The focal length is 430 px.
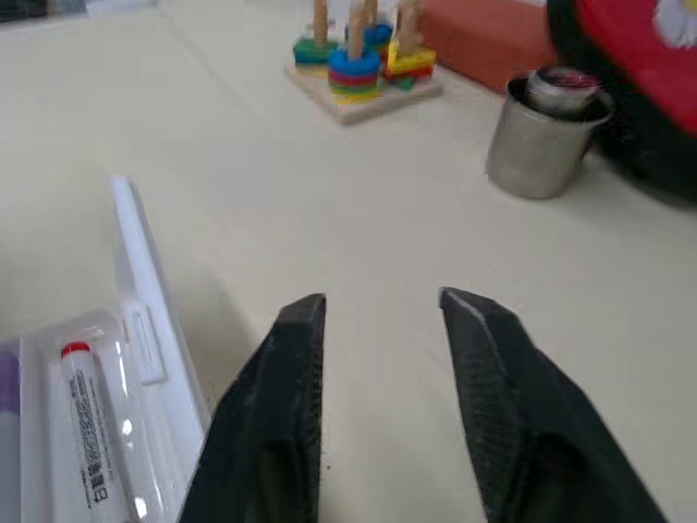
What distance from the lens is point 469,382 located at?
0.263ft

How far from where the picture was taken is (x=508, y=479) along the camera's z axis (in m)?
0.064

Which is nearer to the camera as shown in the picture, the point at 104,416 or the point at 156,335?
the point at 156,335

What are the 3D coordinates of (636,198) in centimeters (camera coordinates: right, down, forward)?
(25.1, -5.5, 36.6)

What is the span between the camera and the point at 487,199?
0.358m

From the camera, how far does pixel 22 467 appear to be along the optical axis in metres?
0.200

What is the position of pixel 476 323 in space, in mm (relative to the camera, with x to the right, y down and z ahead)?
(24, 11, 78)

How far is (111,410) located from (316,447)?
7.68 inches

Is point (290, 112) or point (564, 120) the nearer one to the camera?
point (564, 120)

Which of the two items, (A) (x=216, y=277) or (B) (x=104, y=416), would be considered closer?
(B) (x=104, y=416)

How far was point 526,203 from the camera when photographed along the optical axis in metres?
0.356

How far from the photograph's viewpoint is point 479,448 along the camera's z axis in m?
0.074

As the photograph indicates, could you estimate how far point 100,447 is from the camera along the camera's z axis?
0.203m

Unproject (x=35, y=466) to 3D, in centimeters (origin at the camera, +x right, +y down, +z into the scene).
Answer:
(-14.6, 9.6, 20.1)

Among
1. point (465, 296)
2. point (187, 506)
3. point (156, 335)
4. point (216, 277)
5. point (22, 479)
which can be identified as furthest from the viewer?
point (216, 277)

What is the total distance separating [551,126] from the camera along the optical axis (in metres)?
0.314

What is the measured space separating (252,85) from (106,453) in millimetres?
396

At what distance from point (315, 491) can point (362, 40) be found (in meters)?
0.413

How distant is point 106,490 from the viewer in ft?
0.617

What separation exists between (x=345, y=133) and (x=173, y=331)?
31.0 centimetres

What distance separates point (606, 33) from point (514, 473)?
1.277 ft

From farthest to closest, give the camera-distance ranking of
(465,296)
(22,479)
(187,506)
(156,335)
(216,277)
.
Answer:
(216,277) > (22,479) > (156,335) > (465,296) > (187,506)

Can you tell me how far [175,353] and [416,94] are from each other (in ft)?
1.289
